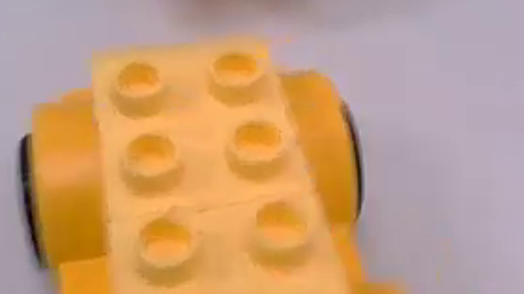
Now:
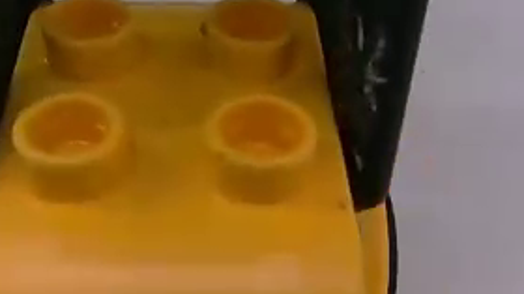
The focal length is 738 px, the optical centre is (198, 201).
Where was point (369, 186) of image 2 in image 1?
moved
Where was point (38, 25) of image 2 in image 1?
moved
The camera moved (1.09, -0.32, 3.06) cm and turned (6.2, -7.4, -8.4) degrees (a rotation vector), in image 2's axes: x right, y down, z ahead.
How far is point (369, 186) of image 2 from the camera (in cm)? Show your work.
Same point in image 1: it moved, so can't triangulate
Depth ~ 7.4 cm
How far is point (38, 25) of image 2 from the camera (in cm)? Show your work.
Same point in image 1: it moved, so can't triangulate
Depth ~ 8.1 cm
